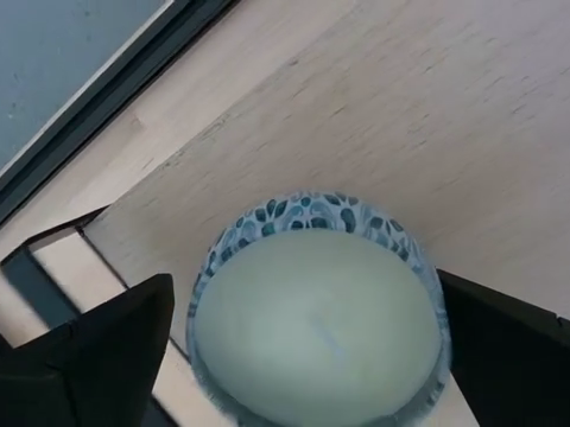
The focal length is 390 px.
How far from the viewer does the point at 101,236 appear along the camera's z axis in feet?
0.902

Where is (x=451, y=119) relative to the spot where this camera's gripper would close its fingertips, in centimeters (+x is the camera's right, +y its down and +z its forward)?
(9.5, -7.5, 12.2)

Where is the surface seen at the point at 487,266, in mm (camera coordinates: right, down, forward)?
(127, 33, 250)

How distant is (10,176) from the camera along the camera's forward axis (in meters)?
0.241

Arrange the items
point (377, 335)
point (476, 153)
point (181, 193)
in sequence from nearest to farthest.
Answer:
point (377, 335)
point (476, 153)
point (181, 193)

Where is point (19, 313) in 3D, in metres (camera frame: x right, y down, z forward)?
(-0.220, 0.083, 0.300)

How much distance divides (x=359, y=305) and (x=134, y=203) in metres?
0.225

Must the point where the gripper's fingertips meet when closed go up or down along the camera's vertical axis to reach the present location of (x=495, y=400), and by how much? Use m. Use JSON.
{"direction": "down", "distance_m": 0.018}

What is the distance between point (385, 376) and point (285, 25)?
0.208 metres

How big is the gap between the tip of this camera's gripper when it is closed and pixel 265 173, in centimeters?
14.8

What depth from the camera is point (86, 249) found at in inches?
10.67

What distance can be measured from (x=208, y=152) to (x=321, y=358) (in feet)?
0.638

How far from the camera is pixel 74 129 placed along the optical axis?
23.3 centimetres

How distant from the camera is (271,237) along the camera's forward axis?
0.277 feet

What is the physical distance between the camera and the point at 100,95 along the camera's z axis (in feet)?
0.740

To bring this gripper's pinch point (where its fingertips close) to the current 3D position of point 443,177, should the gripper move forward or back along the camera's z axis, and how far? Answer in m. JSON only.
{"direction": "forward", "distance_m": 0.131}

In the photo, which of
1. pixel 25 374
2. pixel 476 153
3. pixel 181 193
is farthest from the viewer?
pixel 181 193

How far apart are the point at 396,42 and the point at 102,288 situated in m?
0.259

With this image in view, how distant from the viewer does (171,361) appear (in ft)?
0.864

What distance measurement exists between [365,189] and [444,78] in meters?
0.077

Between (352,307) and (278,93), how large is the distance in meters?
0.186

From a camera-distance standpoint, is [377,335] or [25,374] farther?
[377,335]

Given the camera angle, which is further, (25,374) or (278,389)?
(278,389)

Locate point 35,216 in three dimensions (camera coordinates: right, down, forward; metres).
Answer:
(-0.187, 0.002, 0.273)

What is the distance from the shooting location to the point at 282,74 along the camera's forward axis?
0.770 ft

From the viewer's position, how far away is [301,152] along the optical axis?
0.805 feet
